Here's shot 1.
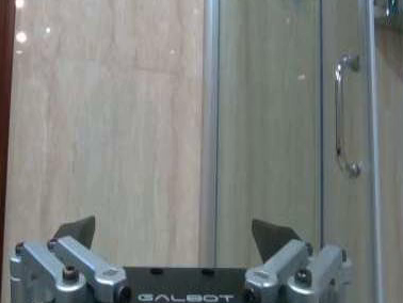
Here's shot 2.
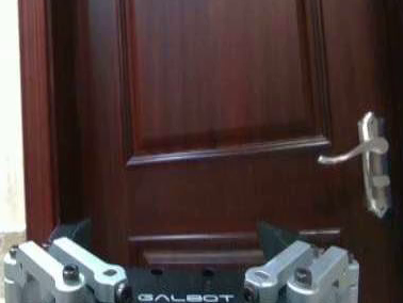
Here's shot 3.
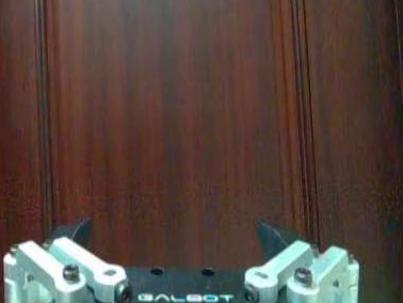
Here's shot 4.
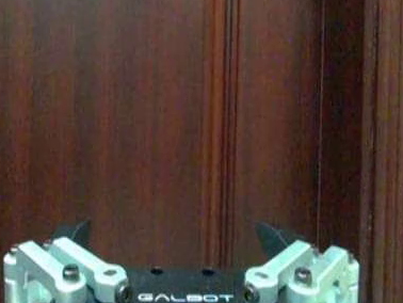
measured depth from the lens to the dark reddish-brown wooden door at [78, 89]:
18 inches
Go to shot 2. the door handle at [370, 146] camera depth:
27 inches
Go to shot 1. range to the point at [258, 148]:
34 inches
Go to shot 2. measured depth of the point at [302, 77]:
29 inches
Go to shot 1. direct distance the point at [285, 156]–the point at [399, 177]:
30 inches
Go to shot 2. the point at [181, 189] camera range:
31 inches
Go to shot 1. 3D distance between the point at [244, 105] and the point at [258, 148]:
4 inches
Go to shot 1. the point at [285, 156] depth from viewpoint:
31 inches
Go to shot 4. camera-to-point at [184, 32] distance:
19 inches
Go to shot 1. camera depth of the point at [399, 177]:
53 inches
